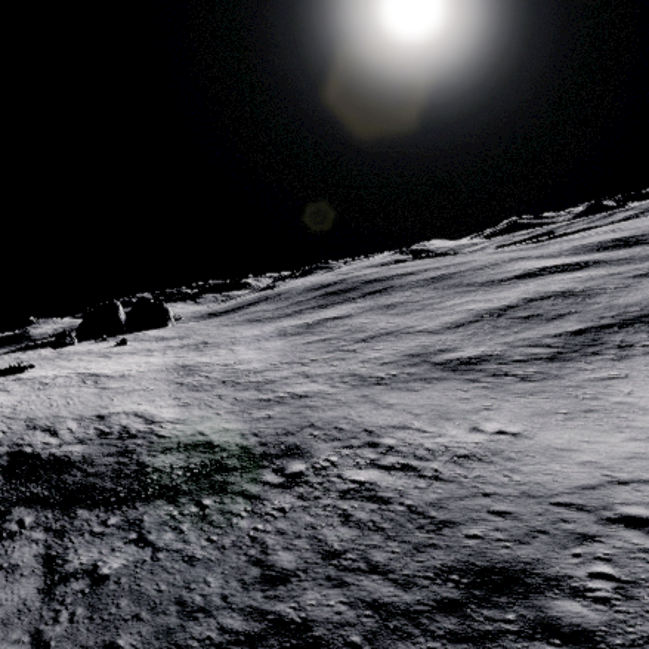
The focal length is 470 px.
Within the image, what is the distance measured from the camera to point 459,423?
23.8 m

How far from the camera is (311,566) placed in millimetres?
15747

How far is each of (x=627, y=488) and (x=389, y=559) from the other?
25.3 feet

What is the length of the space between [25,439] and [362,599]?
84.3ft

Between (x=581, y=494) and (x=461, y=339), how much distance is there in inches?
963

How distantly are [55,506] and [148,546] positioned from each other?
727 centimetres

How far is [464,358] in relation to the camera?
113 feet

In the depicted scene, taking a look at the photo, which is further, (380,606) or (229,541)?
(229,541)

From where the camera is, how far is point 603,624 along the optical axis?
11453 millimetres

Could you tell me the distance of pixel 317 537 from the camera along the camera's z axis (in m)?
17.1

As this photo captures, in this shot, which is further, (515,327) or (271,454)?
(515,327)

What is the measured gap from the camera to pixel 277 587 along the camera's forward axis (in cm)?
1517

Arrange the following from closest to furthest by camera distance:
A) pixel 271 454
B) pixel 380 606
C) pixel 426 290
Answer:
pixel 380 606 → pixel 271 454 → pixel 426 290

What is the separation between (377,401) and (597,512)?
14.8 metres

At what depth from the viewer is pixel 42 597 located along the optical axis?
55.2ft

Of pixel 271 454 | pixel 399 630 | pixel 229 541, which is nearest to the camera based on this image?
pixel 399 630

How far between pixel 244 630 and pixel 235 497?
24.4 feet

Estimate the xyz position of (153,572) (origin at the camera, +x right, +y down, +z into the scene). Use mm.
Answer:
(-5973, 8473, 17005)

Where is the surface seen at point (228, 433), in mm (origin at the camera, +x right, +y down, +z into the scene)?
(-5701, 6284, 28200)

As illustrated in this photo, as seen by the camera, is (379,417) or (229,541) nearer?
(229,541)

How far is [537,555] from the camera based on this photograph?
14.0m

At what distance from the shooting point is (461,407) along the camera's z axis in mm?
25821

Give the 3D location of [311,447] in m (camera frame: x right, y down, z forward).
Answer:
(-0.75, 6.02, 24.47)
